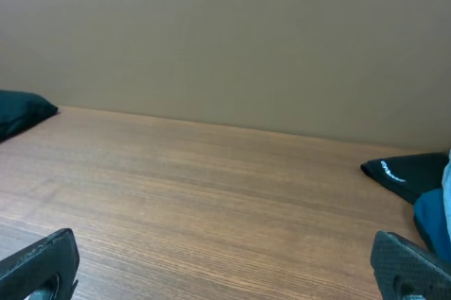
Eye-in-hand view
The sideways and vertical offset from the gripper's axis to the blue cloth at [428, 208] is 246 mm to the right and 172 mm down.
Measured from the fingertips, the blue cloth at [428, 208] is 383 mm away.
